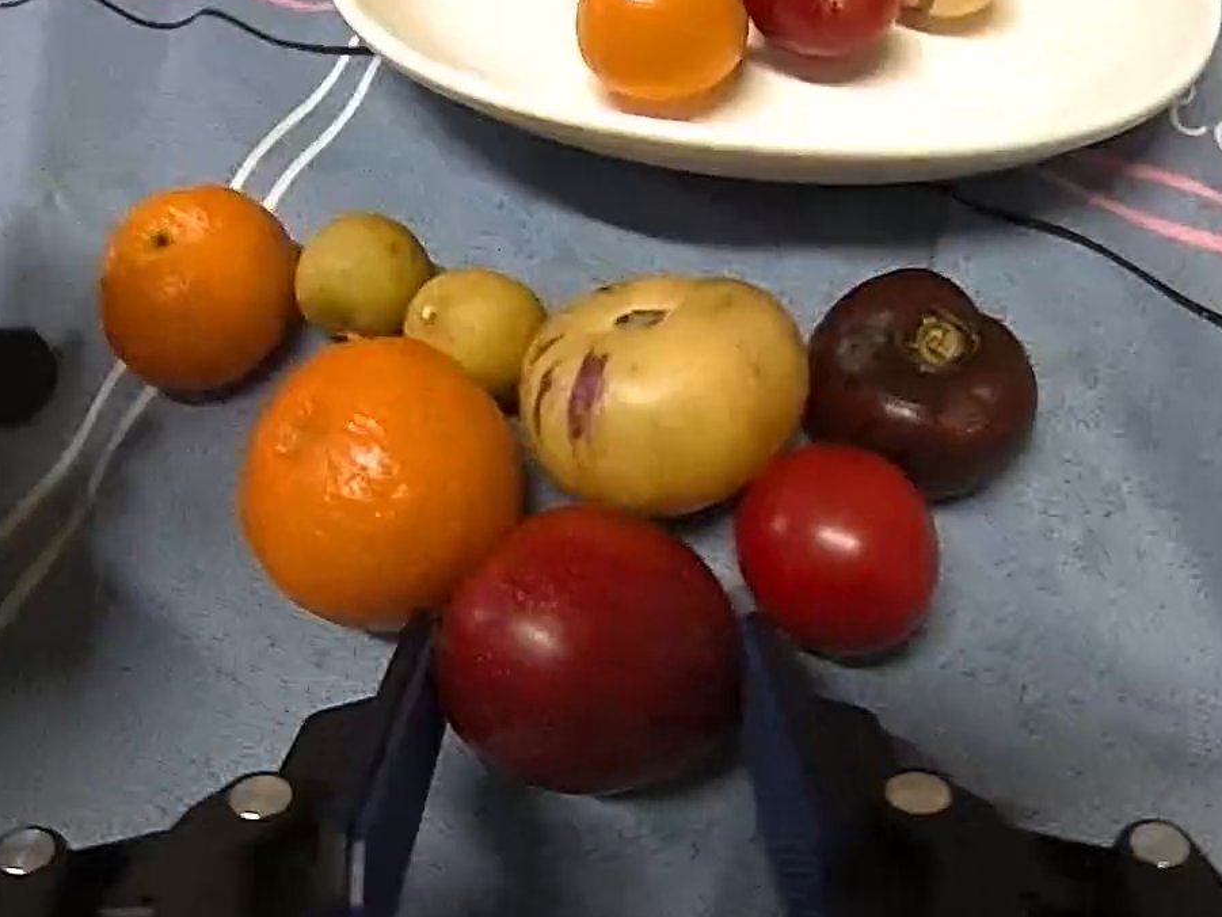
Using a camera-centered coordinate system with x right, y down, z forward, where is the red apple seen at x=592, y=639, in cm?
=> (0.0, 2.6, 10.0)
